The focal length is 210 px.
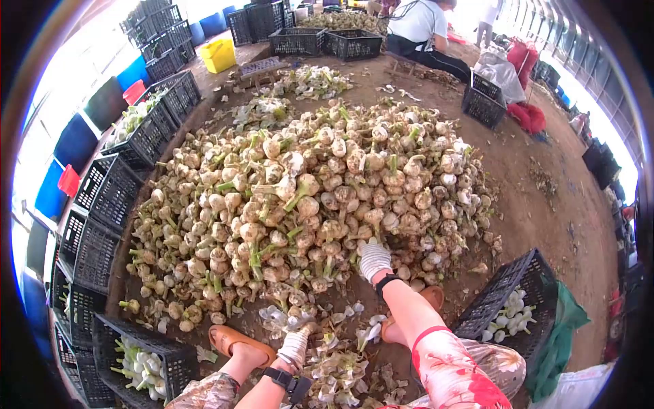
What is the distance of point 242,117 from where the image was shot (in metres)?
1.008

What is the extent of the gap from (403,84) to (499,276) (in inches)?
56.29

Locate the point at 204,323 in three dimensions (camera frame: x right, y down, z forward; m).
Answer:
(-0.467, 0.390, 0.591)

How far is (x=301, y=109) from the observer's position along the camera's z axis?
109.8cm

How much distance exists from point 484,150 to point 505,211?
466mm

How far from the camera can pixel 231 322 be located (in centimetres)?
59.8

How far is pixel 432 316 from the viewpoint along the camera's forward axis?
1.009ft

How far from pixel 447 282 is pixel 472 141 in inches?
38.65

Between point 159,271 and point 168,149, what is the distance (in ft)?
2.069

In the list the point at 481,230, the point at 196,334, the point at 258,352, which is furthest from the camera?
the point at 481,230

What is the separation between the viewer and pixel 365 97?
119.2 centimetres

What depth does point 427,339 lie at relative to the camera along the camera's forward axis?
0.261 metres

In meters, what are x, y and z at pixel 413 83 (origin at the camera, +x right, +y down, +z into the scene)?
(0.649, -1.059, 1.325)

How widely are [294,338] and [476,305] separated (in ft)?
2.175

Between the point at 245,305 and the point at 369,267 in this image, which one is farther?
the point at 245,305

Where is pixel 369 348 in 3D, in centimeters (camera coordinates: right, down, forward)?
(12.4, 43.3, 58.1)

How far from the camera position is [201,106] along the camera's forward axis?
1.004 metres

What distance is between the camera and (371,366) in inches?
22.06

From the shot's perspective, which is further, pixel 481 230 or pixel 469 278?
pixel 481 230

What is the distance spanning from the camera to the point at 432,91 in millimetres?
1284

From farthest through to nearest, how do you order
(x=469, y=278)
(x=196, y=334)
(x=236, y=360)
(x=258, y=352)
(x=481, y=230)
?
1. (x=481, y=230)
2. (x=469, y=278)
3. (x=196, y=334)
4. (x=258, y=352)
5. (x=236, y=360)

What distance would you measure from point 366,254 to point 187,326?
2.190 feet

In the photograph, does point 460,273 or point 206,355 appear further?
point 460,273
